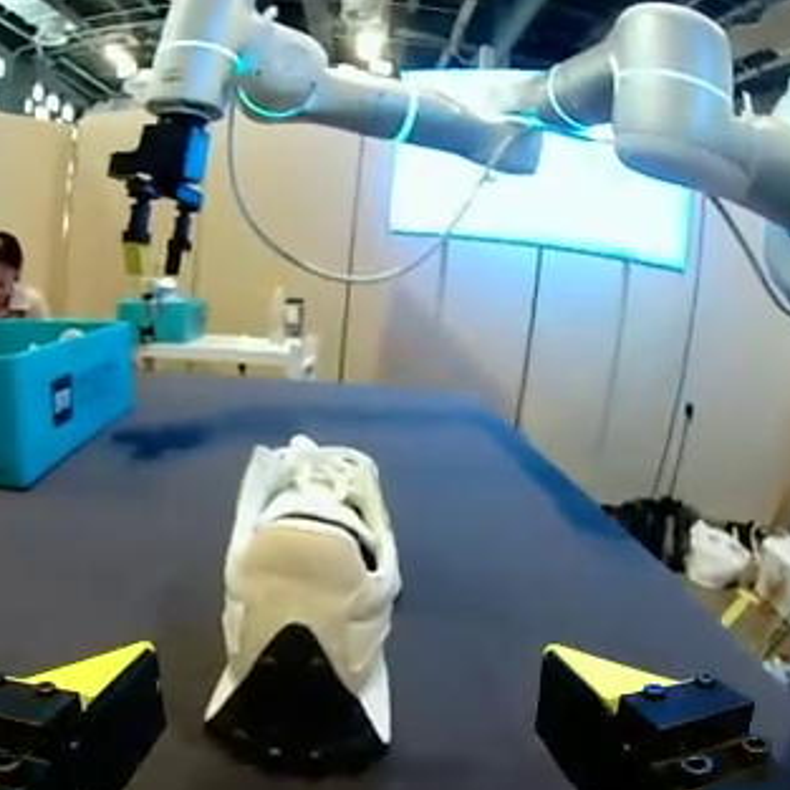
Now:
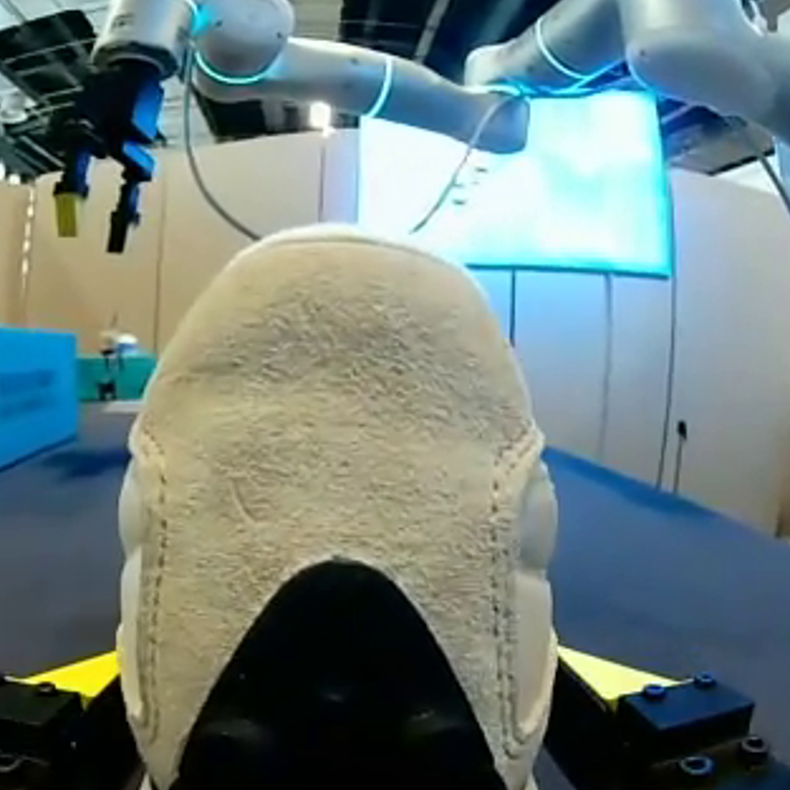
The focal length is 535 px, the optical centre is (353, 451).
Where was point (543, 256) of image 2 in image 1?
[568, 241]
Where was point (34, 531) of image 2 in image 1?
[122, 514]
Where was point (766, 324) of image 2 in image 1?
[784, 321]
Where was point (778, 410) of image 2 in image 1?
[787, 404]
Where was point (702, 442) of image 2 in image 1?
[708, 426]
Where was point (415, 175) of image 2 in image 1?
hidden
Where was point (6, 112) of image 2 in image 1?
[45, 35]
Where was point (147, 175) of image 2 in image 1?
[196, 206]
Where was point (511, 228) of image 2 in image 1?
[537, 210]
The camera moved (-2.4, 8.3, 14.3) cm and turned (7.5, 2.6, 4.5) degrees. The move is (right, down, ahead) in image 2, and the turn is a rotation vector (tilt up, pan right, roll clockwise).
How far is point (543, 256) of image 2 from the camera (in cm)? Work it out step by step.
Same point in image 1: (568, 241)
Lens distortion: too large to triangulate
Estimated depth ≈ 151.5 cm
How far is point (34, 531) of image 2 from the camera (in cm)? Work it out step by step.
Same point in image 1: (122, 514)
Lens distortion: too large to triangulate
Estimated depth ≈ 29.2 cm
